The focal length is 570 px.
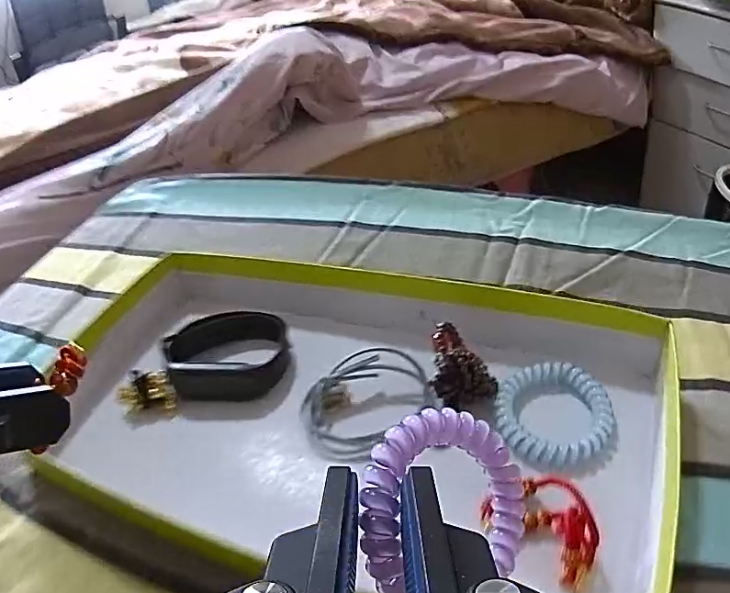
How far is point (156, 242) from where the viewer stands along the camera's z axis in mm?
404

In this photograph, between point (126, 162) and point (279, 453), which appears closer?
point (279, 453)

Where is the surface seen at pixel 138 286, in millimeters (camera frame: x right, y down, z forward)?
(-129, -7, 304)

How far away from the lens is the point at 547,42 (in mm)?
1022

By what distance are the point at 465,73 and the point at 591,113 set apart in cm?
30.2

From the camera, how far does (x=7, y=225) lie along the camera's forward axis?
0.621 meters

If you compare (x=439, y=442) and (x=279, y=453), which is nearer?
(x=439, y=442)

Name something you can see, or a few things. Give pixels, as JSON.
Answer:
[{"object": "lilac spiral-coil hair tie", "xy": [443, 472]}]

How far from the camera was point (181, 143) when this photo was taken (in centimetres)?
70.8

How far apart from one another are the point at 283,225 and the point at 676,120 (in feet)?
3.527

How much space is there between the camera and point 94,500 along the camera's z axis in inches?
8.26

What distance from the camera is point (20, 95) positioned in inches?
57.24

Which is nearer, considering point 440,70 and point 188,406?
point 188,406

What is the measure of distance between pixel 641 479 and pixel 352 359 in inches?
5.71

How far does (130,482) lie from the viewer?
22.7 centimetres

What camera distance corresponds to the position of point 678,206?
1.176 metres

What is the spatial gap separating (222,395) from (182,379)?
0.069ft

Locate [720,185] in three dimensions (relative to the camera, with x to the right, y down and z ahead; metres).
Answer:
(0.639, -0.214, 0.866)
